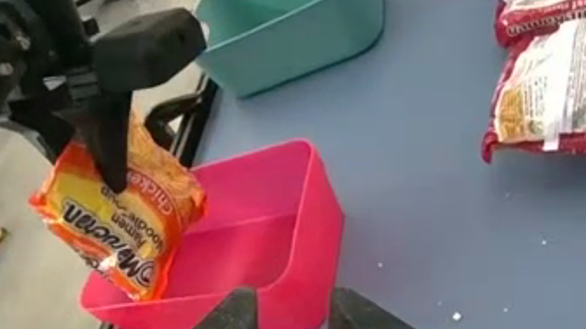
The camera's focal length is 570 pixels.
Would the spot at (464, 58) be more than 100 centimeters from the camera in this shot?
No
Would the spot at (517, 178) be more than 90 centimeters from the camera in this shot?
No
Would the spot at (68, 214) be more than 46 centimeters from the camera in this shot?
No
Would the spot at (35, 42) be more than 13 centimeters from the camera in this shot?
Yes
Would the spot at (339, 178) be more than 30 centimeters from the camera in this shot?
Yes
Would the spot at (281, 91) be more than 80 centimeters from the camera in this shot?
No
